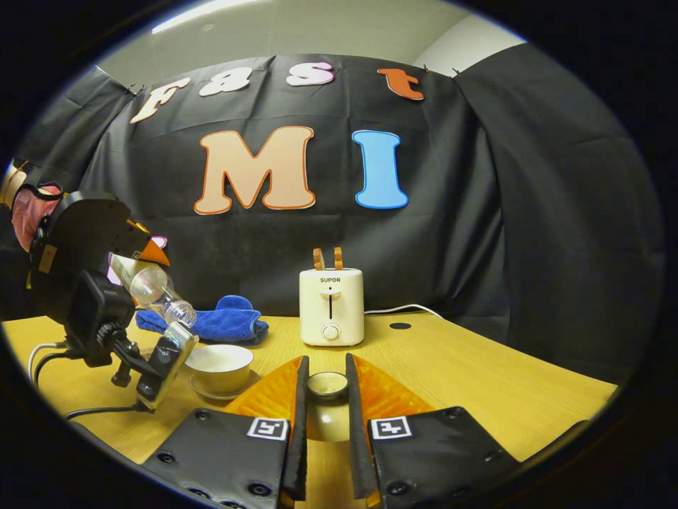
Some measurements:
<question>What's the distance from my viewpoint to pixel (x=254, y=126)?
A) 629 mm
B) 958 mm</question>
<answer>A</answer>
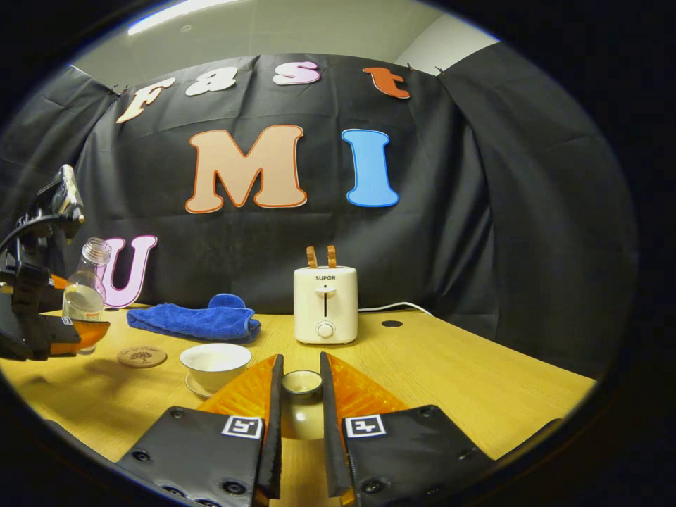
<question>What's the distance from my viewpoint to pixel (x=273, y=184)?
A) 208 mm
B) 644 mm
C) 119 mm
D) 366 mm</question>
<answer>B</answer>
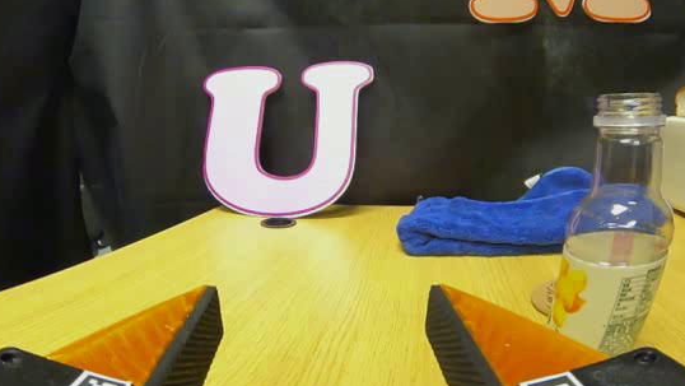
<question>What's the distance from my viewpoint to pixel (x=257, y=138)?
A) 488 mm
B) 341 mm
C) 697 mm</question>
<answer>C</answer>
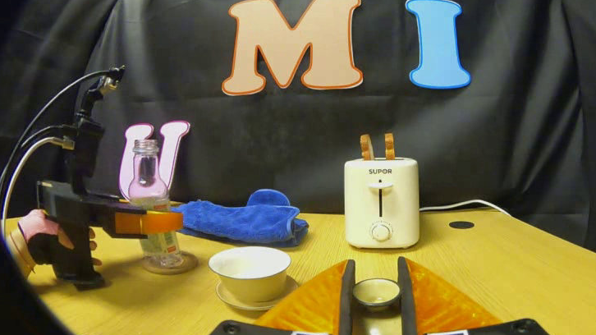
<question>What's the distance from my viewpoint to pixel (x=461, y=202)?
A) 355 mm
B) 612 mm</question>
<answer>B</answer>
